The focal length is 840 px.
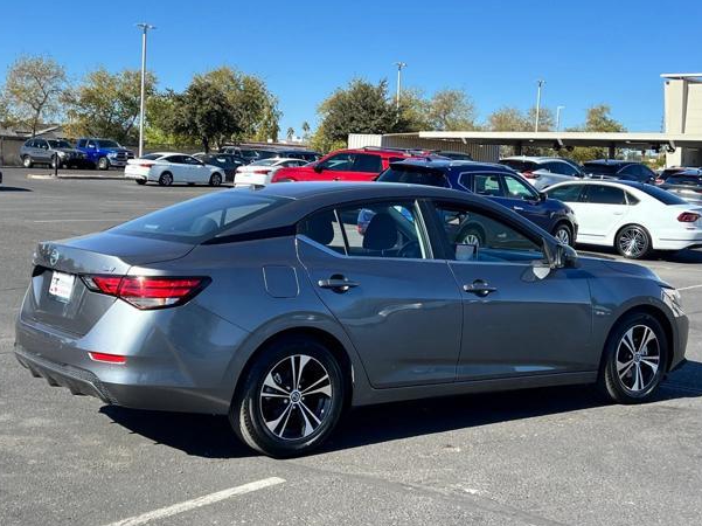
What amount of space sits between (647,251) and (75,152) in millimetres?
42107

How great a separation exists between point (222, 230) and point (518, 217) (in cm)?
223

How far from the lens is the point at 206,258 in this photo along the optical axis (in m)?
4.66

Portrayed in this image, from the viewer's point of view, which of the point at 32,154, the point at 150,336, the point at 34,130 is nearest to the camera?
the point at 150,336

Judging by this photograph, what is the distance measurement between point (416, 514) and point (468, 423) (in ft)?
5.61

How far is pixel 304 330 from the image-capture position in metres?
4.89

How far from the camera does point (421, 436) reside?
5.51 m

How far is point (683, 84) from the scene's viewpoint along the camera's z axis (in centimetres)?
5836

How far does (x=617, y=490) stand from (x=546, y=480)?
39cm

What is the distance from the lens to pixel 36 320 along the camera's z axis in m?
5.05

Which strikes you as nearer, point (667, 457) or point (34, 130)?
point (667, 457)

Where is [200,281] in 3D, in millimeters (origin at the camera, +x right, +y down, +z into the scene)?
(-825, 99, 4582)

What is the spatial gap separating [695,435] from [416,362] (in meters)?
2.07

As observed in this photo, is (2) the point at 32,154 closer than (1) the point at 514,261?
No

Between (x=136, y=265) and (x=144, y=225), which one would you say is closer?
(x=136, y=265)

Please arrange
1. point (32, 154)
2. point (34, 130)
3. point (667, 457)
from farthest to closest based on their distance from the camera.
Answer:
point (34, 130)
point (32, 154)
point (667, 457)

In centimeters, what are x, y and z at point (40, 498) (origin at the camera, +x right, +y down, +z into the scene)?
(-159, 120, 428)

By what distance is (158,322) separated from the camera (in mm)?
4480

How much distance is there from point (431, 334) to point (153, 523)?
2.10 meters

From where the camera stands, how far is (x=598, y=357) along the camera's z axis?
20.2 ft

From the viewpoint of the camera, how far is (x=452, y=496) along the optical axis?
449cm

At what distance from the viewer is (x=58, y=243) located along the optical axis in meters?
5.09

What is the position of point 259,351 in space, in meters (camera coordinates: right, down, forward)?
(-0.52, 0.50, 4.78)
